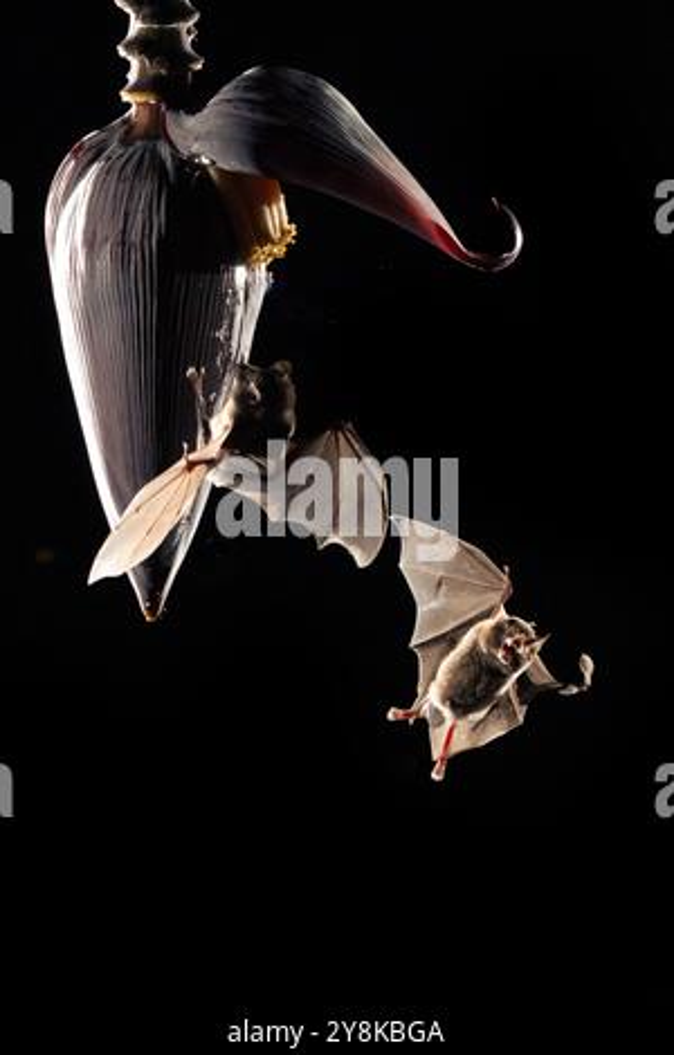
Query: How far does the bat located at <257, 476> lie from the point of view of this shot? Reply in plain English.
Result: The camera sees the bat located at <257, 476> at a depth of 1.69 m.
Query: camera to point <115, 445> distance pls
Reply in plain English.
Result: The z-distance from the camera to point <115, 445> is 1.71 m.
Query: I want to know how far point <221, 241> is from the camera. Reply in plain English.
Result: From the viewpoint of this photo, point <221, 241> is 1.67 m away.
